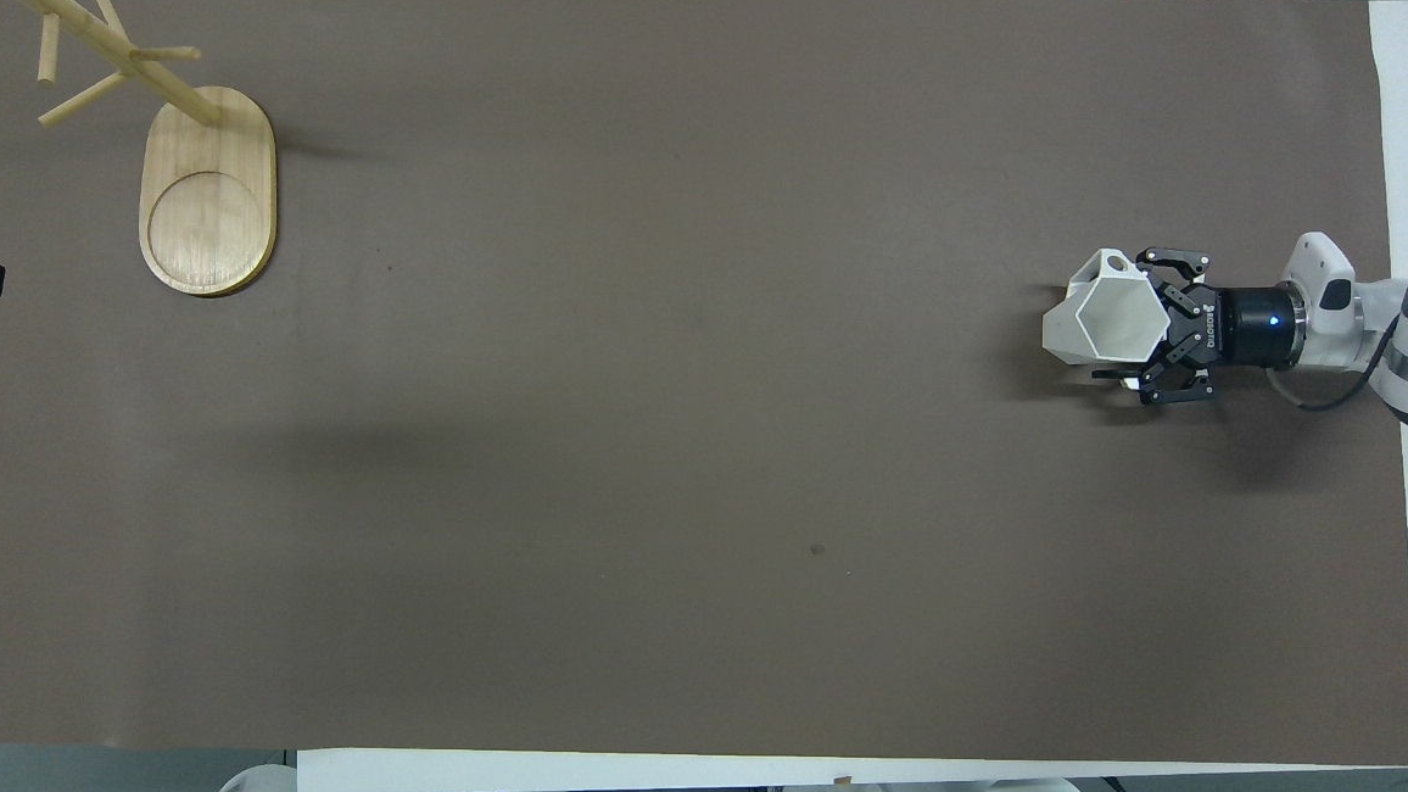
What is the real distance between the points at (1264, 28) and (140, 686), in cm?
133.1
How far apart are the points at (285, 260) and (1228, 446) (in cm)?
98.3
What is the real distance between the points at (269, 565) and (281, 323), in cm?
24.3
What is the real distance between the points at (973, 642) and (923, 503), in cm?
14.7
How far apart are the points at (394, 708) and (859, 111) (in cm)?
77.1
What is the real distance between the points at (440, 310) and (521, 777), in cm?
47.3
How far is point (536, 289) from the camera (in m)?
0.859
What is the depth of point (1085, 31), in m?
0.884
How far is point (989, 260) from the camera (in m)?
0.861
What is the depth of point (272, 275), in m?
0.853
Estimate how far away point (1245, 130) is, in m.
0.876
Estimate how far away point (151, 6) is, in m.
0.886
